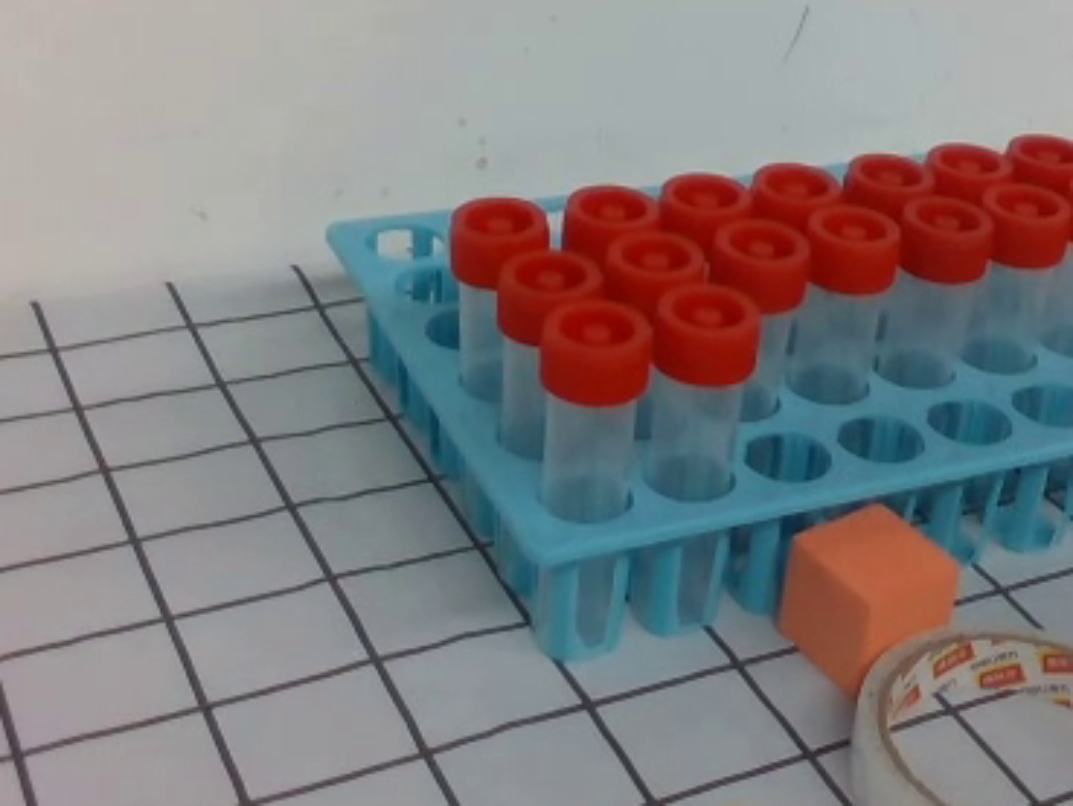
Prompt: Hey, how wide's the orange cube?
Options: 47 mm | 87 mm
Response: 47 mm

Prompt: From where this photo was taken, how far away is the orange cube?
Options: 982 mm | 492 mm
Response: 492 mm

